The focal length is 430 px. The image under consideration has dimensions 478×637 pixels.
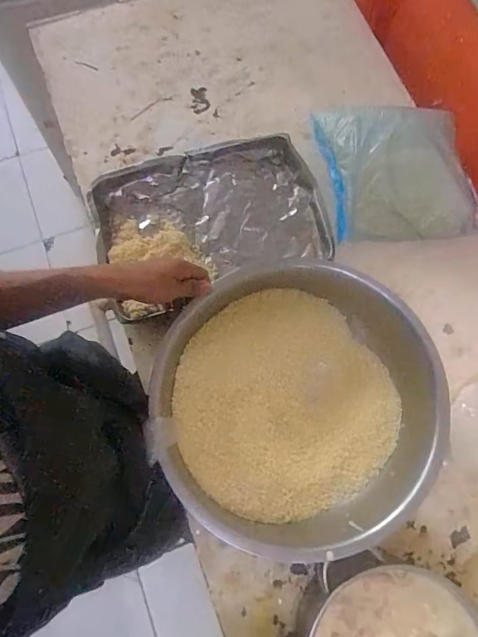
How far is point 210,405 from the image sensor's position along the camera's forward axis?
0.628m

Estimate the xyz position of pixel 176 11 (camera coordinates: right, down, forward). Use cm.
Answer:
(-14.0, -68.8, 96.9)

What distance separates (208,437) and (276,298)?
23.2 cm

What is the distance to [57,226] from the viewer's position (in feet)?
6.122

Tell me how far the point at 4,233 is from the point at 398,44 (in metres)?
1.691

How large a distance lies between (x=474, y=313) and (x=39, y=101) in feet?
4.004

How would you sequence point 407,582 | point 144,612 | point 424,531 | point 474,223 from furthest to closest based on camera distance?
point 144,612 > point 474,223 > point 424,531 > point 407,582

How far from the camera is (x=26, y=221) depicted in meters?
1.891

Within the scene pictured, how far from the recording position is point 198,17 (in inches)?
37.67

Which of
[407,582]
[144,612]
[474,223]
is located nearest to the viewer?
[407,582]

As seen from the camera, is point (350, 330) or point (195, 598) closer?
point (350, 330)

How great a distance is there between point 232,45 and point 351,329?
660 millimetres

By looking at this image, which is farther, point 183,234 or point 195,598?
point 195,598

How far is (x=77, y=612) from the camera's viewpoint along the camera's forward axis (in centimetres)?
131.5

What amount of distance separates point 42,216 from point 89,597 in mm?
1466

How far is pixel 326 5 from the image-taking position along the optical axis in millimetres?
933

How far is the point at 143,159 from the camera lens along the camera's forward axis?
81.6 cm

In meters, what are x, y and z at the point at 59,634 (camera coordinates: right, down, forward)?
(-0.534, 0.941, 1.287)

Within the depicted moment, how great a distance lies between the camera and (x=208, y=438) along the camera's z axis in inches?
24.02

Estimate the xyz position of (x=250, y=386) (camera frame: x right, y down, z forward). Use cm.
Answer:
(1.8, 10.4, 65.9)

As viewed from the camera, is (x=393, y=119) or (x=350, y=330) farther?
(x=393, y=119)

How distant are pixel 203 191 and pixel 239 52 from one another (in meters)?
0.340

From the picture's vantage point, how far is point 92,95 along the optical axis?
87.0 centimetres
